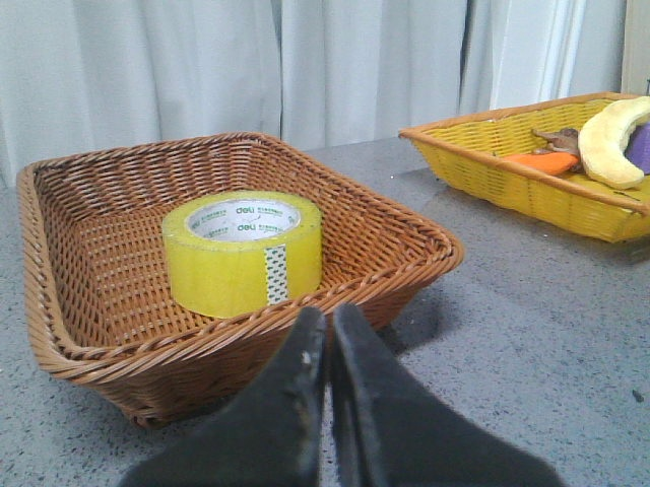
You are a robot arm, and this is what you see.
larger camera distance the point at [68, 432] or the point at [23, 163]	The point at [23, 163]
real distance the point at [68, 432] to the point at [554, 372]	0.272 m
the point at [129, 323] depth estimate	0.326 m
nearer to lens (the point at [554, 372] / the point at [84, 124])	The point at [554, 372]
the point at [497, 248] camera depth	0.448 m
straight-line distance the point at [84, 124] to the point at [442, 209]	0.419 m
